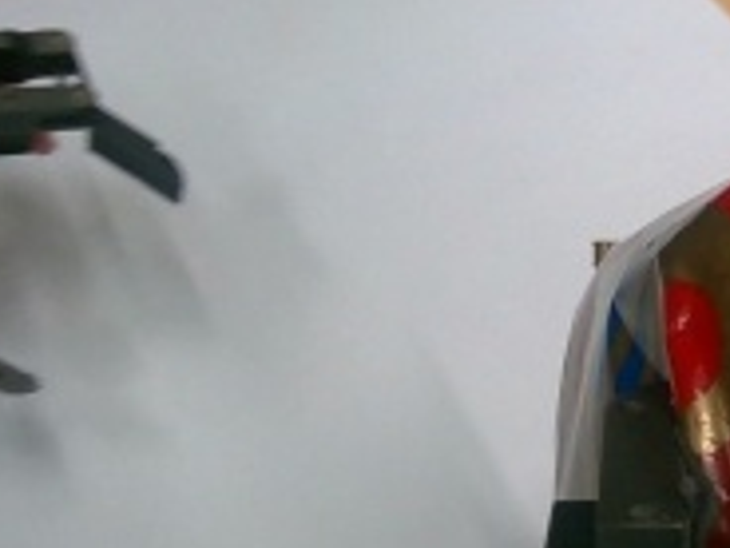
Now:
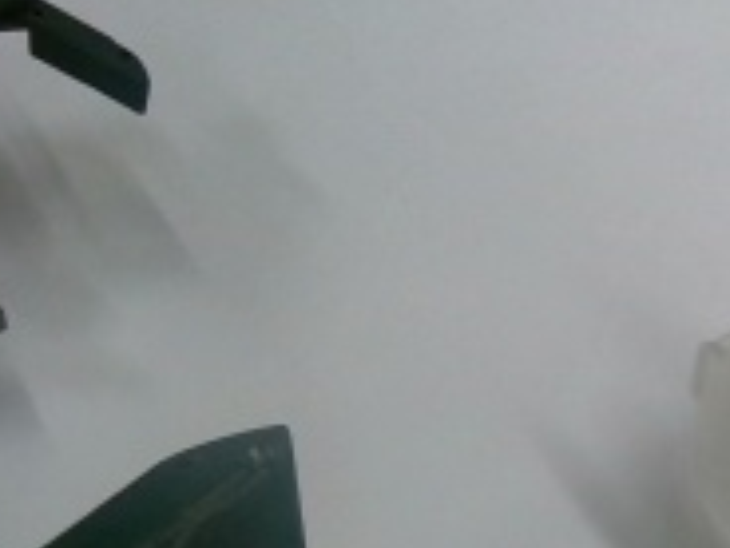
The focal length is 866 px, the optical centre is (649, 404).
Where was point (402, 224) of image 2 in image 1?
[391, 296]
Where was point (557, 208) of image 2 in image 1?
[527, 292]
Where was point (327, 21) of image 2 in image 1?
[350, 84]
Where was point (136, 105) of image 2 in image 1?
[175, 197]
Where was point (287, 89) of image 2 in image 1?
[307, 151]
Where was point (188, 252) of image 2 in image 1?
[205, 306]
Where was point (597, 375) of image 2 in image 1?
[536, 457]
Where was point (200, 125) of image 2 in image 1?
[228, 182]
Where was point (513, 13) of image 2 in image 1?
[519, 88]
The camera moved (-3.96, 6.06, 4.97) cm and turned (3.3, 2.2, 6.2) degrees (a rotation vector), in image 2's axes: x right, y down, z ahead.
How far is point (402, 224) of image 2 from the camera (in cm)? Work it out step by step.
Same point in image 1: (391, 296)
Lens distortion: small
With the camera's turn undone = (391, 296) rotated by (-3.3, -2.2, -6.2) degrees = (348, 376)
Parallax in y = 376 - 224 = 152 px
Pixels from centre = 376 - 404 = -28 px
Depth = (focal length * move down - pixels from centre * move ahead) / parallax = (866 * 6.06 - (-28) * 4.97) / 152 = (5247.96 - (-139.16)) / 152 = 5387.12 / 152 = 35.4 cm
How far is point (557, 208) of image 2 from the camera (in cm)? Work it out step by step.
Same point in image 1: (527, 292)
Lens distortion: small
With the camera's turn undone = (527, 292) rotated by (-3.3, -2.2, -6.2) degrees = (485, 357)
Parallax in y = 357 - 208 = 149 px
Pixels from centre = 357 - 404 = -47 px
Depth = (focal length * move down - pixels from centre * move ahead) / parallax = (866 * 6.06 - (-47) * 4.97) / 149 = (5247.96 - (-233.59)) / 149 = 5481.55 / 149 = 36.8 cm
